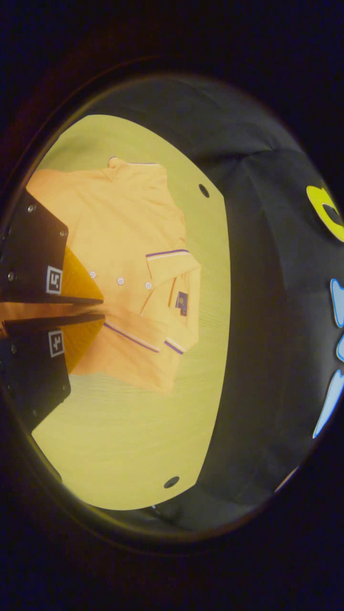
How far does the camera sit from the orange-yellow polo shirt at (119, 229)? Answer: About 18.0 centimetres.
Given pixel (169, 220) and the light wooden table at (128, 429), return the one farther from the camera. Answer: Pixel (169, 220).
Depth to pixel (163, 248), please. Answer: About 23.3 centimetres.
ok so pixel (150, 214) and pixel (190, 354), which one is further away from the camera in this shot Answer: Pixel (190, 354).
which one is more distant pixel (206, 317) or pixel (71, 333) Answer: Pixel (206, 317).
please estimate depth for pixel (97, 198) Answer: About 15.3 centimetres.
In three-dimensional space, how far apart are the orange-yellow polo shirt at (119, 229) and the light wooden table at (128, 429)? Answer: About 28.8 centimetres.
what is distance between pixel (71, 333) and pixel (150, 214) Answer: About 22.2 centimetres.
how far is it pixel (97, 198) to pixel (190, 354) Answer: About 31.7 centimetres.
